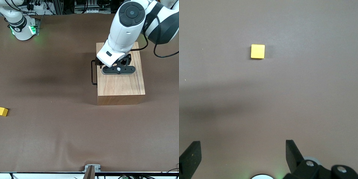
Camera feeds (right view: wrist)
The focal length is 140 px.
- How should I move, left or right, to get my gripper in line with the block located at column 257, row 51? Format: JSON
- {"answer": "right"}
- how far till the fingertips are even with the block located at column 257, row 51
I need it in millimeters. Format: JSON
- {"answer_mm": 401}
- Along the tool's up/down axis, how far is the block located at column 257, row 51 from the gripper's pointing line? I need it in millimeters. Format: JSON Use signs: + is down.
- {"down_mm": -159}
